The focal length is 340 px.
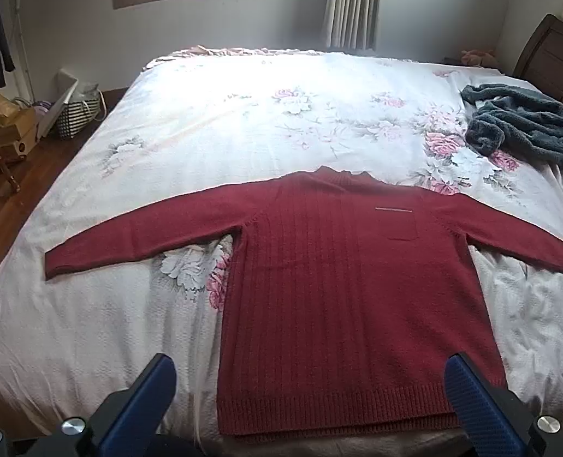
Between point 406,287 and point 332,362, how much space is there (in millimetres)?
203

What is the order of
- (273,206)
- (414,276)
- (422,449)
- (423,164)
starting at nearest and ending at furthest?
(422,449) < (414,276) < (273,206) < (423,164)

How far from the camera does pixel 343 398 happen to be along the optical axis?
433mm

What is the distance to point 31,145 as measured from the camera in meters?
1.962

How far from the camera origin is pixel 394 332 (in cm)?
50.6

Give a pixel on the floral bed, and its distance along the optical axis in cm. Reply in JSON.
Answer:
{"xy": [255, 123], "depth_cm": 104.3}

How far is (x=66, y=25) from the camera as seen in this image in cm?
177.1

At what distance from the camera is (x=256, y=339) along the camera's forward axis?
1.628ft

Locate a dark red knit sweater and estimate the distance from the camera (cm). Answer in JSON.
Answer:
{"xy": [354, 292], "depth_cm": 56.3}

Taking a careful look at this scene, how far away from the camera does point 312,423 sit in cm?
41.0

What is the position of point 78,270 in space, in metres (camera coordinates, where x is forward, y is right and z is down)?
(0.582, -0.408, 0.073)

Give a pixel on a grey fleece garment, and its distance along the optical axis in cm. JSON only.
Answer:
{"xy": [528, 128], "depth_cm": 91.5}

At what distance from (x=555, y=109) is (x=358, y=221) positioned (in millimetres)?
1021

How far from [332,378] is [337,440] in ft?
0.314

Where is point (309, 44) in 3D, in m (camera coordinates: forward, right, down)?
(2.011, 0.164, -1.236)

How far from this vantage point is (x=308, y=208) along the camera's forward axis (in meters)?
0.720

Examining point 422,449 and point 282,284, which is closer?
point 422,449

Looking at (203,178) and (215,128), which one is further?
(215,128)

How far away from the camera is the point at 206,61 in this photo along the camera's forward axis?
1415mm

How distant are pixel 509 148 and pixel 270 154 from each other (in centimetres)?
79.7
